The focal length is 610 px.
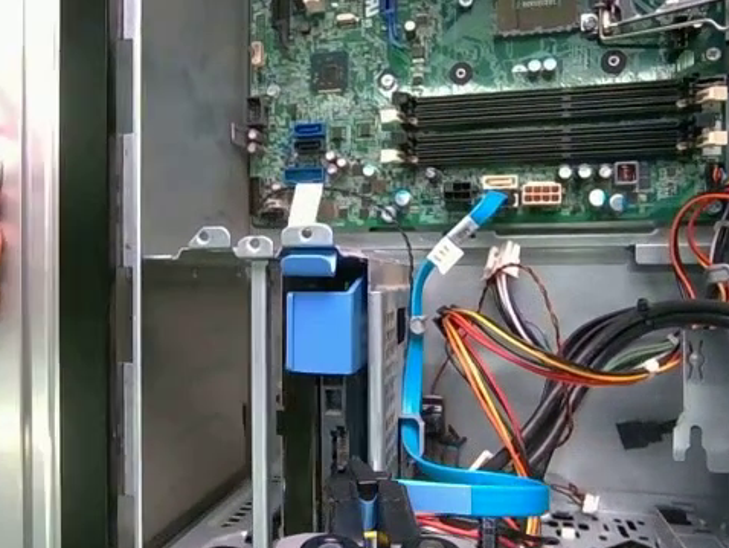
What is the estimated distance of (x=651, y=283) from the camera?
31.7 cm

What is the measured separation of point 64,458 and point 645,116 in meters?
0.297

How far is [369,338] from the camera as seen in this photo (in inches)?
7.91

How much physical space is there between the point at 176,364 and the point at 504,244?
178 mm

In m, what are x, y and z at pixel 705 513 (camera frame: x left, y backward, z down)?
(-0.172, -0.314, 0.121)

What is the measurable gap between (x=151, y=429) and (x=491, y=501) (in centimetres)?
13.8

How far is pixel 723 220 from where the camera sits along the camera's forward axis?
0.942 ft

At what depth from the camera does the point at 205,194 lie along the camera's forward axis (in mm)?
301

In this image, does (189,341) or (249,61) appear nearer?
(189,341)

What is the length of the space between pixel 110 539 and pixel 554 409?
187 millimetres

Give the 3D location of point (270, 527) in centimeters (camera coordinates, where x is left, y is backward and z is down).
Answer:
(3.2, -20.3, 8.6)

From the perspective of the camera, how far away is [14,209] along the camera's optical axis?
404 mm

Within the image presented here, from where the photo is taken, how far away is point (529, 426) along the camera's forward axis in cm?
26.6

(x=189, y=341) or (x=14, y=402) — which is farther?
(x=14, y=402)

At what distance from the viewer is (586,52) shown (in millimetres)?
313

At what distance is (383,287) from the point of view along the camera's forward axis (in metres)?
0.228

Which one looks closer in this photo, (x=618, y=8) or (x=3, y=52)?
(x=618, y=8)

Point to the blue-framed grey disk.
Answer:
(325, 325)
